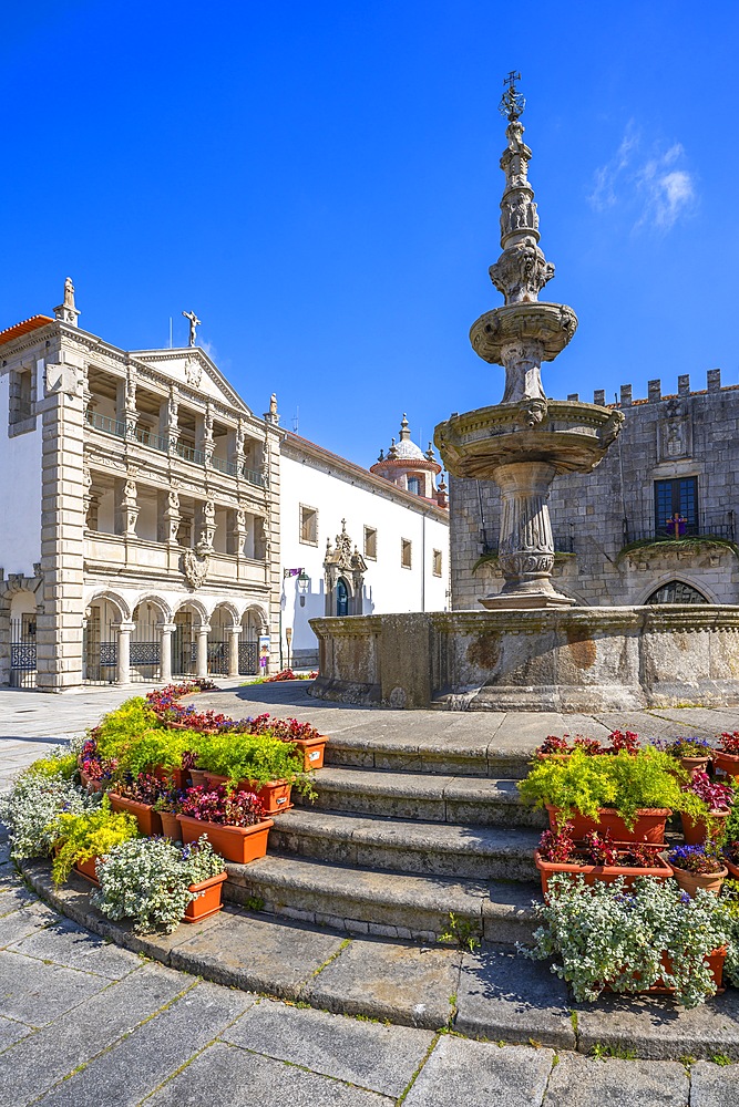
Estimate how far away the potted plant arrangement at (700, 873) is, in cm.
343.9
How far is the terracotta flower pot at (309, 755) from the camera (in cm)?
531.2
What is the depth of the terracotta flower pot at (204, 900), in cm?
421.5
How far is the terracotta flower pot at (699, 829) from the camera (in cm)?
378.6
